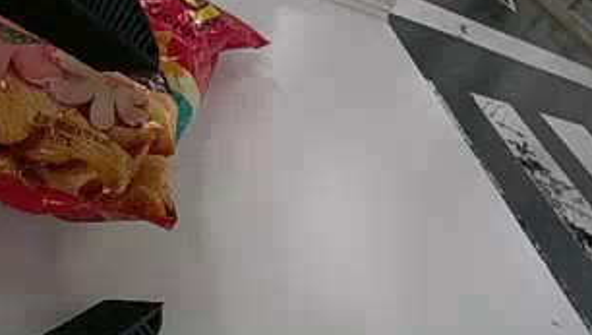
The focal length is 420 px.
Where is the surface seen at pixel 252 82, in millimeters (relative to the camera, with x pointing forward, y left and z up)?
(340, 34, 68)

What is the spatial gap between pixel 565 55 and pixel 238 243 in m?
5.63

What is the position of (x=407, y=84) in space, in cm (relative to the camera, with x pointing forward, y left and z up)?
(45.7, -12.2, 9.1)

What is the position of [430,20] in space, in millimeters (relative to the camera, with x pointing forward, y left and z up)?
(3359, -1081, 1180)

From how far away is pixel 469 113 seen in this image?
7.920 feet

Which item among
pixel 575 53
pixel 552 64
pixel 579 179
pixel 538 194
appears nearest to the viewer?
pixel 538 194

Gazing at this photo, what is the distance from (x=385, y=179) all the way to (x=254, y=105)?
11.5 cm

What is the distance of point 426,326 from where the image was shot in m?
0.24

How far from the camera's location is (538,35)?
475.6 cm

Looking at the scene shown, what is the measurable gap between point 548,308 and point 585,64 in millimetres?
5742

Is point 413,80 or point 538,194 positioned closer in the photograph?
point 413,80

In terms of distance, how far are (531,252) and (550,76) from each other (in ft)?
13.61

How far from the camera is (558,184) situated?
7.402 feet

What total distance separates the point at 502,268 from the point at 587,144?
10.733 ft

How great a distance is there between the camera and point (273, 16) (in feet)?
1.44

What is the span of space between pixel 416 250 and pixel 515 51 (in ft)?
13.82

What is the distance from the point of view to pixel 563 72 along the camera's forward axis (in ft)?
13.46

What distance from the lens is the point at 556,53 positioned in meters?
4.57

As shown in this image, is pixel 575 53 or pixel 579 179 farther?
pixel 575 53

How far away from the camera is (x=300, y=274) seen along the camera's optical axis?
22.9 cm

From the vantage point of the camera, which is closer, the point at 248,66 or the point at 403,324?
the point at 403,324

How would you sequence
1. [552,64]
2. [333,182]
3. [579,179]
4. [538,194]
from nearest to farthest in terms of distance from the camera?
[333,182] < [538,194] < [579,179] < [552,64]

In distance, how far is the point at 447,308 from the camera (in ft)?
0.84
